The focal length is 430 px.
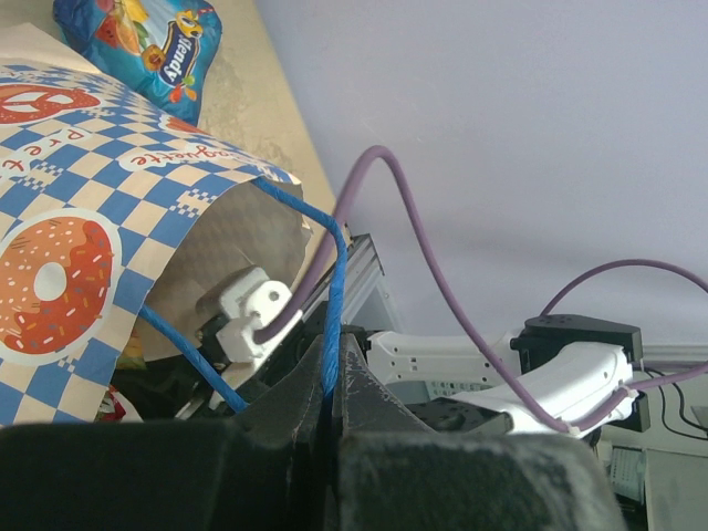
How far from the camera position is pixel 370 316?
860mm

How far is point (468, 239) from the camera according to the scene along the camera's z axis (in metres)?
0.787

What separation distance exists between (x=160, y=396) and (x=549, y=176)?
2.014ft

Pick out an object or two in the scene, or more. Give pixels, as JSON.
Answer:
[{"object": "blue cord handle", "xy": [336, 281]}]

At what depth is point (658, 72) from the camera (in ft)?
1.758

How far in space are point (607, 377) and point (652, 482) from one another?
2.924 meters

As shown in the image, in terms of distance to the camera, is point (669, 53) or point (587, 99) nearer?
point (669, 53)

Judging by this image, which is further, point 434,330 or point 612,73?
point 434,330

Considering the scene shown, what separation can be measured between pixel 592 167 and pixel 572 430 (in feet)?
1.478

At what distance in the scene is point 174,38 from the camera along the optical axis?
45.9 centimetres

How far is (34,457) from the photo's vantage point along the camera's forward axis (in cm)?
3.1

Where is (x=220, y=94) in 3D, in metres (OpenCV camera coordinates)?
(-0.191, -0.240, 0.588)

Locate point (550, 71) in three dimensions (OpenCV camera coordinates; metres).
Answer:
(0.263, -0.273, 0.588)

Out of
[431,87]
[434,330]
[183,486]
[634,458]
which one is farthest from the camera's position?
[634,458]

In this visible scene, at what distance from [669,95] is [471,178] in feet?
0.926

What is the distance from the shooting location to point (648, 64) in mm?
536

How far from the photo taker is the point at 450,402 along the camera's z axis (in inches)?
11.73

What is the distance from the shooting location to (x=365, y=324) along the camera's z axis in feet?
2.770
